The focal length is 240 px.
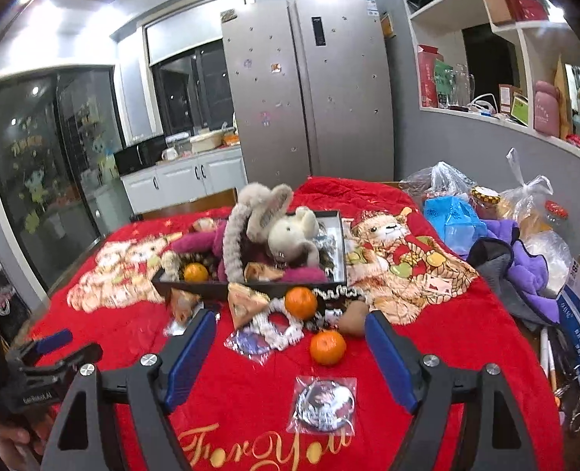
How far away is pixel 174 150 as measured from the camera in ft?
5.968

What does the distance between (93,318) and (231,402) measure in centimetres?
33.7

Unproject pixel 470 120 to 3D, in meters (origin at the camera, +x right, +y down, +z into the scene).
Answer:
(0.618, -0.408, 0.563)

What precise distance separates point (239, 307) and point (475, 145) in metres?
0.854

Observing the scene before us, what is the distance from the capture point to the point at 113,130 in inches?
68.95

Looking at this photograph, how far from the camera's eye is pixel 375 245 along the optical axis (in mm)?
403

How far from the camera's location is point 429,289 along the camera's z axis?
11.36 inches

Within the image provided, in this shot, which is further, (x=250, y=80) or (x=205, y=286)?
(x=250, y=80)

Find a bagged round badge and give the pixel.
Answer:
(325, 403)

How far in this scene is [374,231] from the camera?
41.9 cm

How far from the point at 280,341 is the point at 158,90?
263.2cm

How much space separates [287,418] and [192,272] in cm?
25.5

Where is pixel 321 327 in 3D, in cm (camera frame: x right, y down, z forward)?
(3.9, 11.3, 27.3)

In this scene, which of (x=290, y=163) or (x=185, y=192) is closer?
(x=290, y=163)

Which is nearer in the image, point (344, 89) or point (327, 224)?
point (327, 224)

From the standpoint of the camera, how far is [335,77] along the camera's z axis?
3.441ft

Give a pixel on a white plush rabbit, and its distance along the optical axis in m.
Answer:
[290,239], 0.326 m

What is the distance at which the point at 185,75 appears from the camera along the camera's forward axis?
5.803ft

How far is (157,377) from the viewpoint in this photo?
62mm
